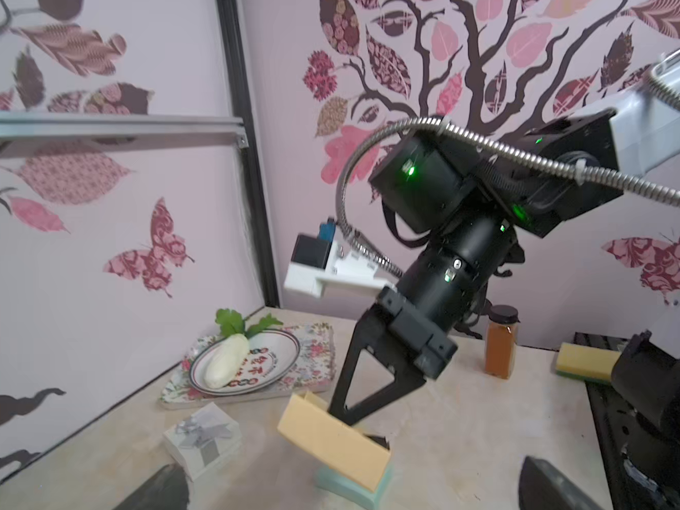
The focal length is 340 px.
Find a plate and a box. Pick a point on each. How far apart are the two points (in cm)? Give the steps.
Plate: at (275, 346), depth ≈ 69.0 cm
Box: at (203, 440), depth ≈ 43.5 cm
Offset in the image plane ≈ 7.9 cm
Depth offset = 69.0 - 43.5 = 25.5 cm
Straight-line distance = √(offset in the image plane² + depth offset²) = √(7.9² + 25.5²) = 26.7 cm
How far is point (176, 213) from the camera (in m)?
0.684
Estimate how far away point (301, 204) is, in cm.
82.9
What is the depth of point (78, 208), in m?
0.539
